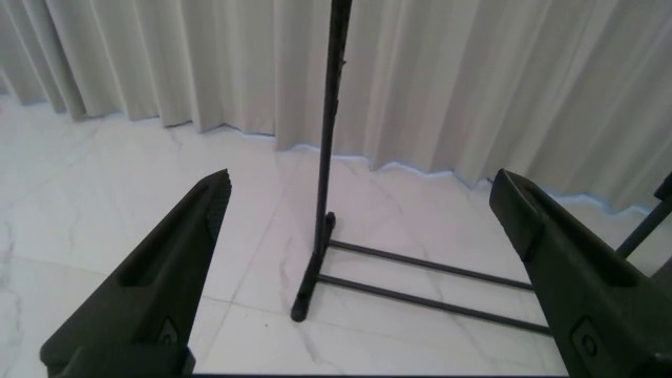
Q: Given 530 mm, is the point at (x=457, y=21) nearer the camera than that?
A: no
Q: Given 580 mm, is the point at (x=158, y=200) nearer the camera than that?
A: no
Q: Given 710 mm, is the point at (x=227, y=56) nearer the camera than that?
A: no
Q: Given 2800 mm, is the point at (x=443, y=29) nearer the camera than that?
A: yes
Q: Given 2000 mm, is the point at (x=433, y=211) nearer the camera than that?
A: yes
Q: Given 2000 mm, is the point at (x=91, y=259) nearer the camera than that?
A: yes
